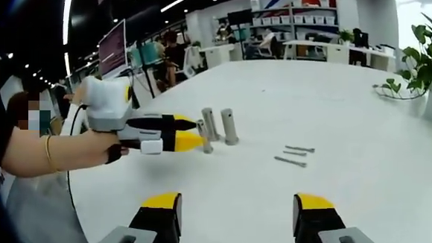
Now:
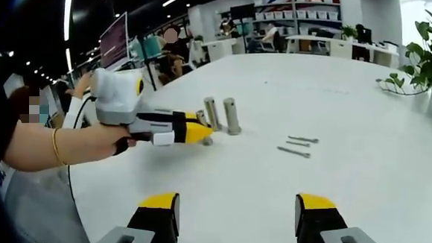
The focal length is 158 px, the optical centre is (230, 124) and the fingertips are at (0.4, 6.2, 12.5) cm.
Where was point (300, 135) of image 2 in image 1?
[297, 145]
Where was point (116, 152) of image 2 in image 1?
[109, 160]
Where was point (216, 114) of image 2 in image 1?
[214, 124]
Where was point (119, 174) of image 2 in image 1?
[117, 181]
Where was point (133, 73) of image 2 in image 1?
[122, 81]
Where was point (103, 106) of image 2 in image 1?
[93, 114]
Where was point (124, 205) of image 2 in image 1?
[124, 211]
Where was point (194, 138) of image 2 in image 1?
[184, 147]
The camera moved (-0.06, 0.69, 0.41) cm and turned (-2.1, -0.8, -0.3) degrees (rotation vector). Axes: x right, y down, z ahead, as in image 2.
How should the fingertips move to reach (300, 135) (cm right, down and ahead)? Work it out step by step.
In image 1: (297, 145)
Lens distortion: small
Corrected for the turn = (297, 145) rotated by (2.1, 0.8, 0.3) degrees = (299, 140)
Shift in y = 140 - 135 = 5 px, too small to triangulate
Depth: about 24.9 cm
Right of the camera: about 12.1 cm
Down from the camera: about 1.8 cm
Offset = (right, down, depth) - fingertips = (12.1, 1.8, 24.9) - (0.4, 6.2, 12.5) = (11.7, -4.4, 12.4) cm
Between the fingers? no
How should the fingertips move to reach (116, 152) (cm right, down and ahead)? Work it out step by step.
In image 1: (109, 160)
Lens distortion: too large to triangulate
Depth: about 19.7 cm
Right of the camera: about -17.8 cm
Down from the camera: about 4.3 cm
Offset = (right, down, depth) - fingertips = (-17.8, 4.3, 19.7) - (0.4, 6.2, 12.5) = (-18.2, -1.9, 7.2) cm
Between the fingers? no
